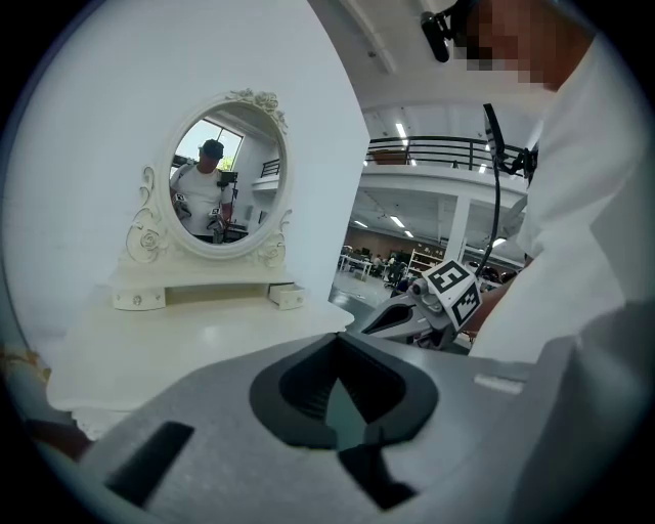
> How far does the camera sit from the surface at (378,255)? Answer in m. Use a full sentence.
Along the camera's viewing axis, the surface at (378,255) is 5.997 m out.
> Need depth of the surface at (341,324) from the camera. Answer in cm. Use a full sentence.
Along the camera's viewing axis, the surface at (341,324) is 61.4 cm out.
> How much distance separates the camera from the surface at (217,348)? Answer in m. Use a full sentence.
From the viewpoint of this photo, the surface at (217,348) is 0.304 m away.
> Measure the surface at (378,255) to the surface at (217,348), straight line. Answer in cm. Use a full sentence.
Taking depth into account, the surface at (378,255) and the surface at (217,348) are 612.4 cm apart.
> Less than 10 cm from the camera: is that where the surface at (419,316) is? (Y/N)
N
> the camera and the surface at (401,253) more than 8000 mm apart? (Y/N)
N
